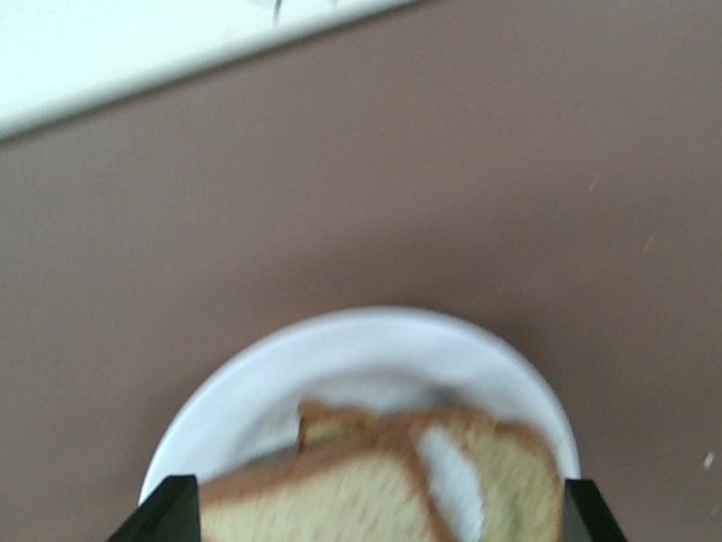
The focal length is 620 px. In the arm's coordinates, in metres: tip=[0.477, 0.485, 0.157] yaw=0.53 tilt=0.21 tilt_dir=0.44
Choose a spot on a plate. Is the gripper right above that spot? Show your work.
Plate: at (376, 339)
Going straight down, the gripper lands at: (341, 352)
Gap right in the image ~ 0.016 m
Gap up in the image ~ 0.006 m
Image right, in the arm's axes = (cos(yaw), sin(yaw)) = (cos(0.53), sin(0.53)) = (0.863, 0.506)
Image up, in the arm's axes = (-sin(yaw), cos(yaw)) = (-0.506, 0.863)
Move = gap right * image right + gap up * image up = 0.016 * (0.863, 0.506) + 0.006 * (-0.506, 0.863) = (0.011, 0.013) m
Target = tip + move = (0.477, 0.485) + (0.011, 0.013) = (0.488, 0.498) m
Distance to move = sqrt(0.011**2 + 0.013**2) = 0.017 m
Lined up (within 0.02 m)? 0.017 < 0.02, so yes
